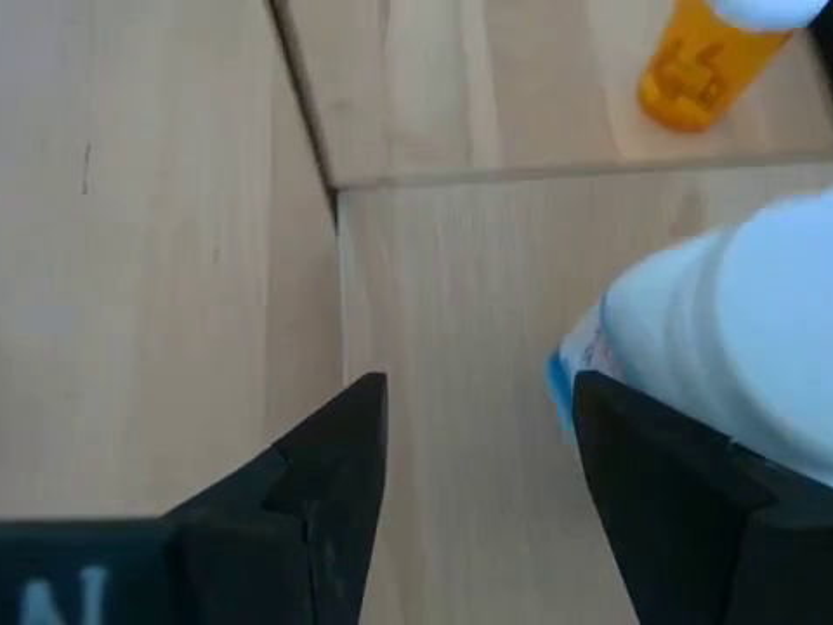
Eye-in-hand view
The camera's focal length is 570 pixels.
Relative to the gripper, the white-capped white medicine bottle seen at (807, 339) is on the right.
